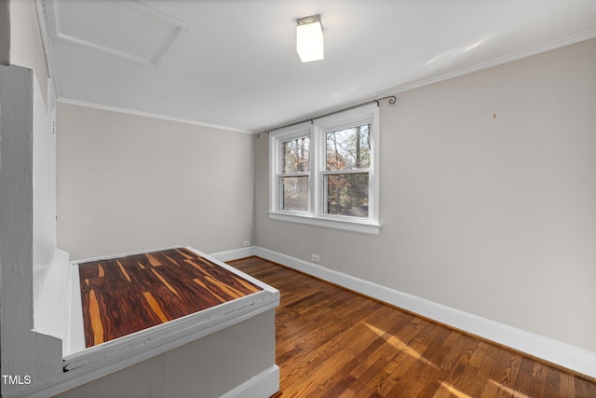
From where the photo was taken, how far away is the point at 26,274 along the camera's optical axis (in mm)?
758

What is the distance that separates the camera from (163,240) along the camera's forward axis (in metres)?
3.61

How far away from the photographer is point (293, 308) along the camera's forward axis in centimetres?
264

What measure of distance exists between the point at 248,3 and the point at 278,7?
0.55 feet

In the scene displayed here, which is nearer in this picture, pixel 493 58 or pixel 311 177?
pixel 493 58

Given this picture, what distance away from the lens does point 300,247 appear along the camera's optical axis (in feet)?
12.3

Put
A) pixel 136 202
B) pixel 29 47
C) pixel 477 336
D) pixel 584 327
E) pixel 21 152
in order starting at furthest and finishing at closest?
pixel 136 202
pixel 477 336
pixel 584 327
pixel 29 47
pixel 21 152

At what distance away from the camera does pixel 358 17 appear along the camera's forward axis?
1502 millimetres

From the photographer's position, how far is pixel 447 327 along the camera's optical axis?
2.28 m

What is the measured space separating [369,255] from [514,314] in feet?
4.23

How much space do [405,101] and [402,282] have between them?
6.04 feet

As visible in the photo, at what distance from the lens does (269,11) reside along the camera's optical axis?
4.76 feet

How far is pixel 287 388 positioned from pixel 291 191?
2.80 m

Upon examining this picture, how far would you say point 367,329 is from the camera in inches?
88.9

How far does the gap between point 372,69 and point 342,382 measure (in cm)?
236

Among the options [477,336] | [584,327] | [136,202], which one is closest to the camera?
[584,327]

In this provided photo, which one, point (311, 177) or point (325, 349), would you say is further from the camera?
point (311, 177)

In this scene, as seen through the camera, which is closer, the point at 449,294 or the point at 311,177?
the point at 449,294

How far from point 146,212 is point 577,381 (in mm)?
4384

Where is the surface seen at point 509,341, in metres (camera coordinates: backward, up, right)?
(-2.00, -1.11, 1.65)

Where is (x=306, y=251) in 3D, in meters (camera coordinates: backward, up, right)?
(-3.66, -0.74, 0.13)

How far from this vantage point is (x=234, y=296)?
1.32 metres

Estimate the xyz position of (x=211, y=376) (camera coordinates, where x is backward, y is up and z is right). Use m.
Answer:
(-1.21, -0.83, -0.41)
